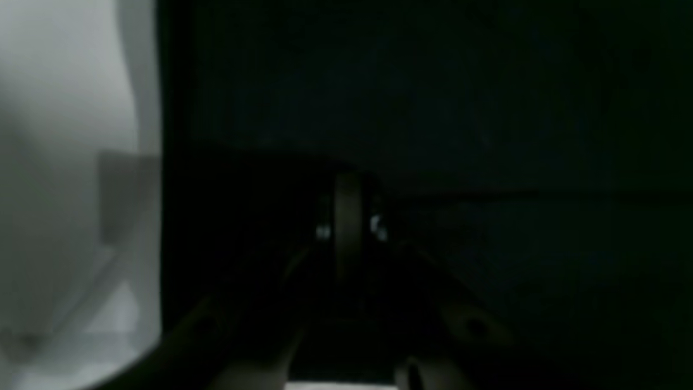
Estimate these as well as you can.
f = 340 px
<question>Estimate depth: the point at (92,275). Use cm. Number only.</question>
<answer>12.3</answer>
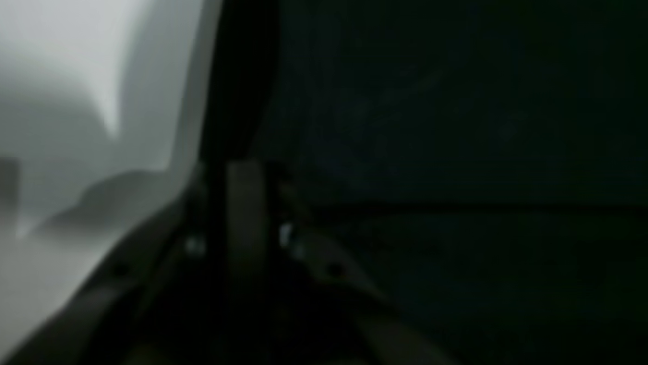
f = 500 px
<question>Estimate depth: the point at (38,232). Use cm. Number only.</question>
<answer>14.7</answer>
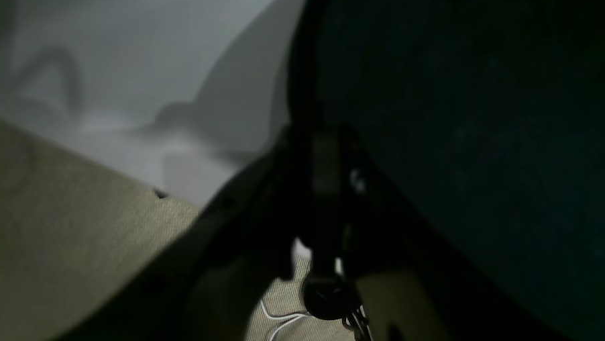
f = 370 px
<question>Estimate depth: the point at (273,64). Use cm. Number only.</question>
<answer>12.8</answer>
